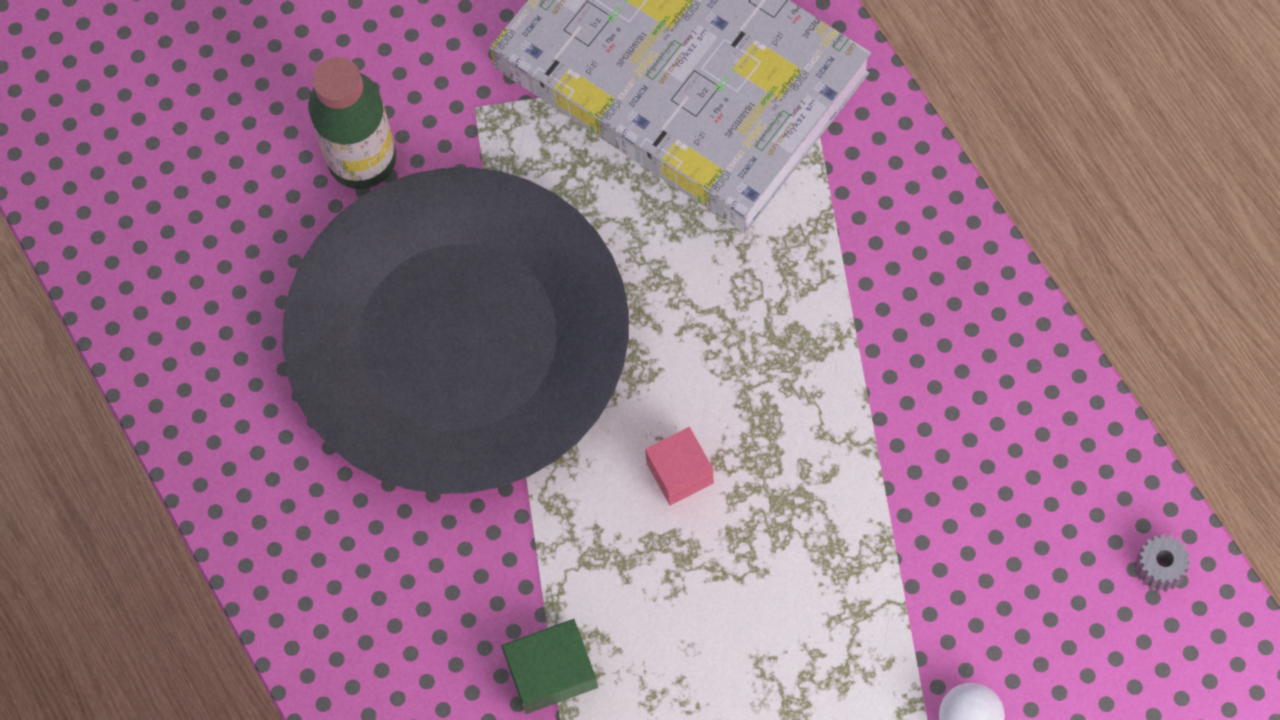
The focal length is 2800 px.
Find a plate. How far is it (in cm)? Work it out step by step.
Position in the image: (455, 330)
Endpoints: (283, 330), (628, 330)
Size in the image = 628 - 283 = 345 px
Physical size ≈ 22.4 cm
Distance from the camera = focal length · physical size / size in the image = 2800 · 22.4 / 345 = 181.8 cm
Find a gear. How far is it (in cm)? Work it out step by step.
Position in the image: (1166, 554)
Endpoints: (1149, 589), (1174, 540)
Size in the image = √((1174 - 1149)² + (589 - 540)²) = 55 px
Physical size ≈ 3.4 cm
Distance from the camera = focal length · physical size / size in the image = 2800 · 3.4 / 55 = 173.1 cm
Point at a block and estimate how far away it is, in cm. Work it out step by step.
Position in the image: (550, 666)
Endpoints: (513, 679), (586, 653)
Size in the image = √((586 - 513)² + (679 - 653)²) = 77 px
Physical size ≈ 4.7 cm
Distance from the camera = focal length · physical size / size in the image = 2800 · 4.7 / 77 = 170.9 cm
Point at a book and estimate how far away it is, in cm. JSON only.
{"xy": [690, 86], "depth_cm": 185.0}
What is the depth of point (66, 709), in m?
2.473
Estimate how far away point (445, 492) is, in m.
1.774
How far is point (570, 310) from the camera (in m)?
1.826
